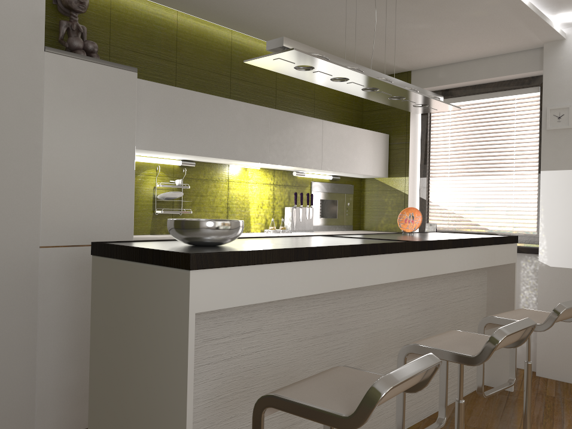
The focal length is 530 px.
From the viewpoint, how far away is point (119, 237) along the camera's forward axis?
3017 millimetres

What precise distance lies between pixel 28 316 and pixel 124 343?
956mm

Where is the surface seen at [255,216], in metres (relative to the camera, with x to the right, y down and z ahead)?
(-0.26, 0.01, 4.44)

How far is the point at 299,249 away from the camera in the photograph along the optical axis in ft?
6.89

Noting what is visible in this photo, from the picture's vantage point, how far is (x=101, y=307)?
6.90ft

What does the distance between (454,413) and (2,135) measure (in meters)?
3.09

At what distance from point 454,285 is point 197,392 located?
217 centimetres

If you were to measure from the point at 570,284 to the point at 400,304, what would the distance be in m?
1.84

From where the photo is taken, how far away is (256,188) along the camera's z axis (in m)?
4.45

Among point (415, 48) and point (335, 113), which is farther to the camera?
point (335, 113)

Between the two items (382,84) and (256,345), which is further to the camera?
(382,84)

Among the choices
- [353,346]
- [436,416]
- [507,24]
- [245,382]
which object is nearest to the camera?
[245,382]

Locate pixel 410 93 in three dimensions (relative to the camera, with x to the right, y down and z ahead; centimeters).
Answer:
(73, -71, 312)

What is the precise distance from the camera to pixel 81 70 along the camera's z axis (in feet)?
9.26

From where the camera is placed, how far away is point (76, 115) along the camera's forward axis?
281cm

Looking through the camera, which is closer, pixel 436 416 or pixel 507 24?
pixel 436 416

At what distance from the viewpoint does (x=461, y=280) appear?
3.67 m

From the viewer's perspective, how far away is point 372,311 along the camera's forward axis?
287 cm

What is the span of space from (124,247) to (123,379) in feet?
1.62

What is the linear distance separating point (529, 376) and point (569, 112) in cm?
224

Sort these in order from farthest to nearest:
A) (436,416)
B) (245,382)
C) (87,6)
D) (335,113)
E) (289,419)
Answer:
(335,113) → (436,416) → (87,6) → (289,419) → (245,382)

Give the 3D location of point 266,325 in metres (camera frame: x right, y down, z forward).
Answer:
(-0.08, 0.47, 2.27)

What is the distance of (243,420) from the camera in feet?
7.17
